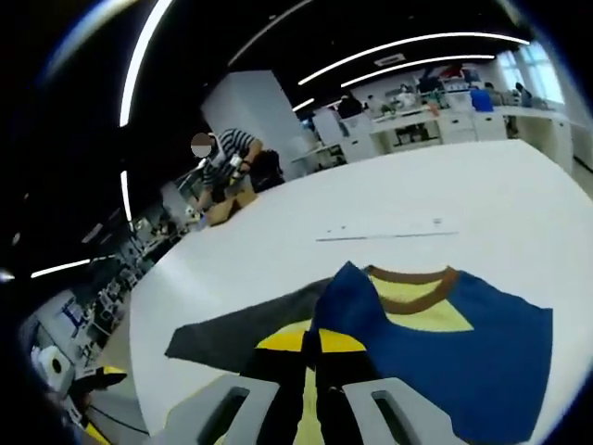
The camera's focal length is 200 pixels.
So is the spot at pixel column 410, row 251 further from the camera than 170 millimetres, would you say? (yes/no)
Yes

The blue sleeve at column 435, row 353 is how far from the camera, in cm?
Depth: 13.2 centimetres.

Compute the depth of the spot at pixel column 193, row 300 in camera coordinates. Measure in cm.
The camera is 45.8 centimetres from the spot at pixel column 193, row 300.

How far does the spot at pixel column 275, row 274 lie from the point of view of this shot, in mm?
388 millimetres.

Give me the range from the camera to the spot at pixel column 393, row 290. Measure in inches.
The spot at pixel column 393, row 290 sits about 9.0 inches away.

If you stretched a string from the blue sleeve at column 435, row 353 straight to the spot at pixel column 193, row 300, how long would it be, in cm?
I'd say 54.5 centimetres.

